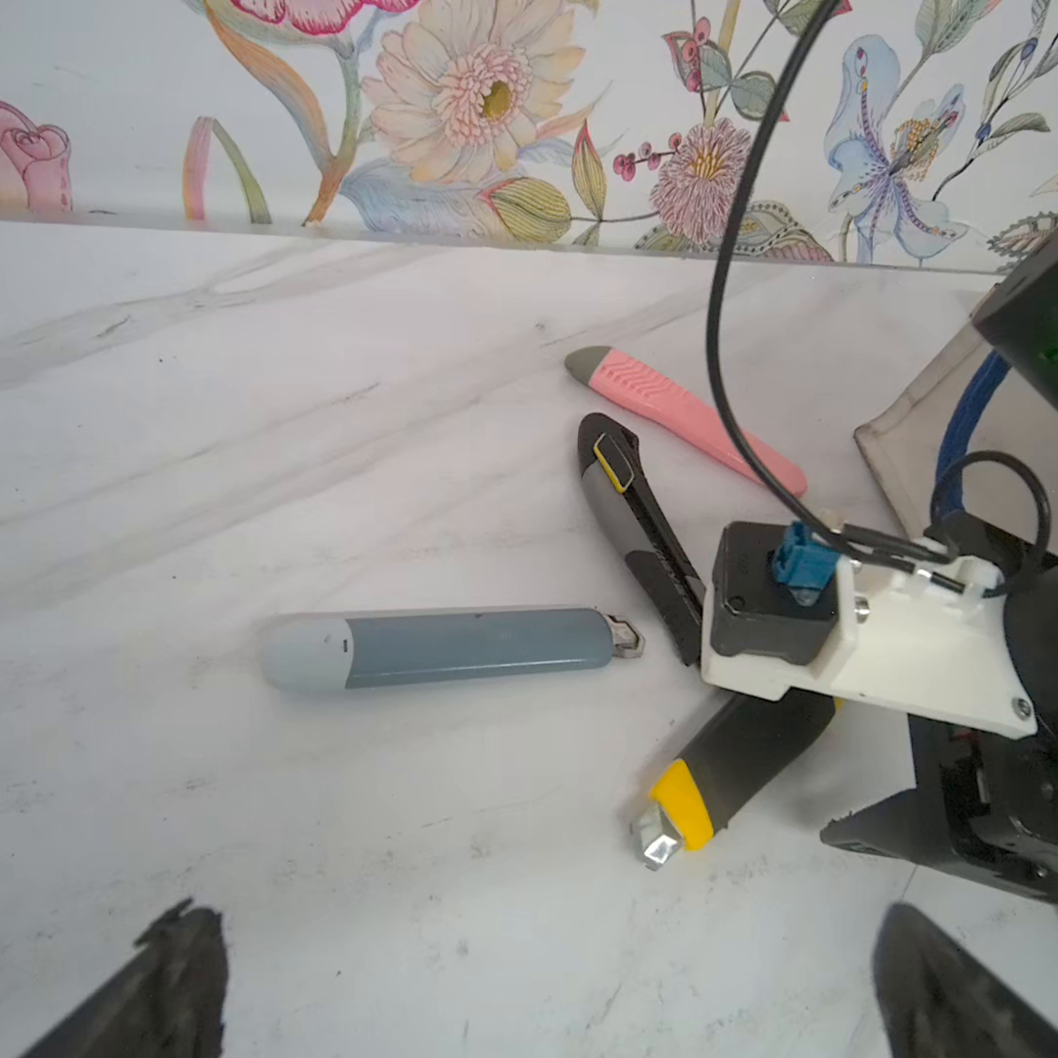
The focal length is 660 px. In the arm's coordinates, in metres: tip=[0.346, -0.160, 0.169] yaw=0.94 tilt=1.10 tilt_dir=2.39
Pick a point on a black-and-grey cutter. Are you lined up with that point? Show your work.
Black-and-grey cutter: at (630, 518)
Where the gripper would land if lowered vertically: (445, 1017)
Offset right in the image ~ 0.072 m
Offset up in the image ~ 0.197 m
Image right, in the arm's axes = (cos(yaw), sin(yaw)) = (cos(0.94), sin(0.94)) = (0.590, 0.808)
Image up, in the arm's axes = (-sin(yaw), cos(yaw)) = (-0.808, 0.590)
Move = offset right * image right + offset up * image up = 0.072 * (0.590, 0.808) + 0.197 * (-0.808, 0.590) = (-0.117, 0.174) m
Goal = tip + move = (0.346, -0.160) + (-0.117, 0.174) = (0.229, 0.014) m
Length of the move = sqrt((-0.117)**2 + 0.174**2) = 0.210 m
Lined up (within 0.02 m)? 0.210 >= 0.02, so no
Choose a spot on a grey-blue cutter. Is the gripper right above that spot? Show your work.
Grey-blue cutter: at (466, 648)
Where the gripper would land if lowered vertically: (445, 1017)
Offset right in the image ~ -0.004 m
Offset up in the image ~ 0.122 m
Image right, in the arm's axes = (cos(yaw), sin(yaw)) = (cos(0.94), sin(0.94)) = (0.590, 0.808)
Image up, in the arm's axes = (-sin(yaw), cos(yaw)) = (-0.808, 0.590)
Move = offset right * image right + offset up * image up = -0.004 * (0.590, 0.808) + 0.122 * (-0.808, 0.590) = (-0.101, 0.069) m
Goal = tip + move = (0.346, -0.160) + (-0.101, 0.069) = (0.245, -0.091) m
Length of the move = sqrt((-0.101)**2 + 0.069**2) = 0.122 m
Lined up (within 0.02 m)? 0.122 >= 0.02, so no
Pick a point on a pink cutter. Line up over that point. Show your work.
Pink cutter: at (683, 416)
Where the gripper would land if lowered vertically: (445, 1017)
Offset right in the image ~ 0.112 m
Offset up in the image ~ 0.281 m
Image right, in the arm's axes = (cos(yaw), sin(yaw)) = (cos(0.94), sin(0.94)) = (0.590, 0.808)
Image up, in the arm's axes = (-sin(yaw), cos(yaw)) = (-0.808, 0.590)
Move = offset right * image right + offset up * image up = 0.112 * (0.590, 0.808) + 0.281 * (-0.808, 0.590) = (-0.161, 0.256) m
Goal = tip + move = (0.346, -0.160) + (-0.161, 0.256) = (0.185, 0.096) m
Length of the move = sqrt((-0.161)**2 + 0.256**2) = 0.302 m
Lined up before moving (within 0.02 m)? 0.302 >= 0.02, so no
